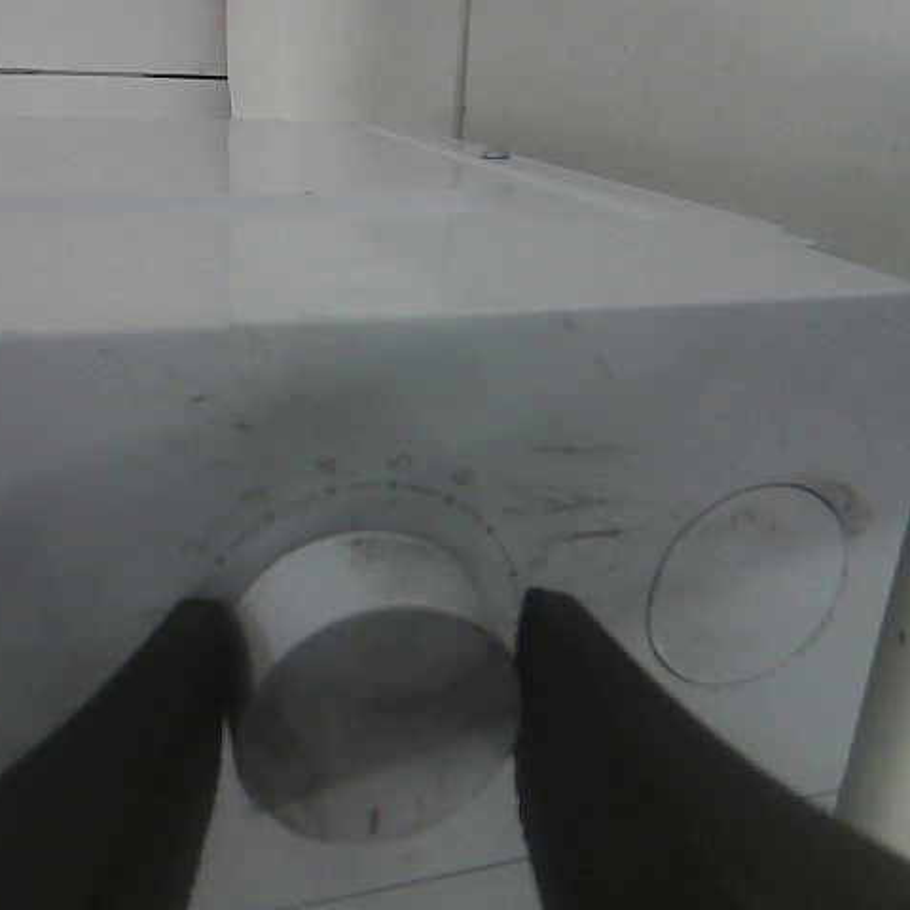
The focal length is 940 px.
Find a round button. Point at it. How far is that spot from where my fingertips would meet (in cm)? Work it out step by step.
Where the fingertips would meet: pixel (368, 664), depth ≈ 12.0 cm
Round button: pixel (747, 582), depth ≈ 14.7 cm
Forward = object depth − fingertip depth = 14.7 − 12.0 = 2.7 cm
Right of the fingertips ≈ 5.9 cm
Down from the fingertips ≈ -0.6 cm
Straight-line distance = √(forward² + right² + down²) = √(2.7² + 5.9² + (-0.6)²) = 6.5 cm
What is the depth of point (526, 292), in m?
0.129
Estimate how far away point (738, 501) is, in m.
0.141
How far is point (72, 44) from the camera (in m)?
0.824
